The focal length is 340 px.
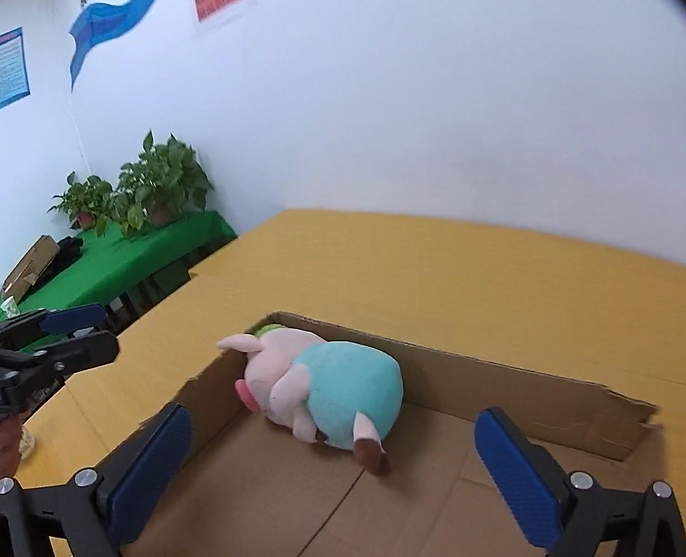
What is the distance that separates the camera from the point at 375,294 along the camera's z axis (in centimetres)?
55.8

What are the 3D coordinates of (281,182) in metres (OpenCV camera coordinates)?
(-0.183, -0.291, 0.985)

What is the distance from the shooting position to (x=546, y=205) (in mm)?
627

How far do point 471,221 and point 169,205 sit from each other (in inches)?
37.07

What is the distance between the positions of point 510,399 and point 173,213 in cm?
111.1

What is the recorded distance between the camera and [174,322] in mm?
589

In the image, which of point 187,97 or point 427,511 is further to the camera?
point 187,97

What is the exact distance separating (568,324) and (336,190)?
2.190ft

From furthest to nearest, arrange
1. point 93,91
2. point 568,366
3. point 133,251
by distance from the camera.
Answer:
point 93,91 > point 133,251 > point 568,366

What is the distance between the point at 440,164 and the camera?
0.716m

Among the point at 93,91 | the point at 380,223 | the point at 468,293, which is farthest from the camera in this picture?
the point at 93,91

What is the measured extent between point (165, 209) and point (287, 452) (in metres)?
1.014

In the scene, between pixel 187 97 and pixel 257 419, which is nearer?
pixel 257 419

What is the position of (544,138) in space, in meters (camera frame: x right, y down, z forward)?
(0.406, -0.290, 0.559)

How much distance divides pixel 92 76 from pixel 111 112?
312 millimetres

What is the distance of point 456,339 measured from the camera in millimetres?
437

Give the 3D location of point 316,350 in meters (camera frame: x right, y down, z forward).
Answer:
(-0.024, 0.065, 0.300)

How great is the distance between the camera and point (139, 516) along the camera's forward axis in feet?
0.200

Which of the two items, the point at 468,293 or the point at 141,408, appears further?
the point at 468,293

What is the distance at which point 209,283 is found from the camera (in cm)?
69.5

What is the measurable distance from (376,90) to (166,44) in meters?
0.838

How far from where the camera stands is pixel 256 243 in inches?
33.04

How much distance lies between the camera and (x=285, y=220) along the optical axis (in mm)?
946
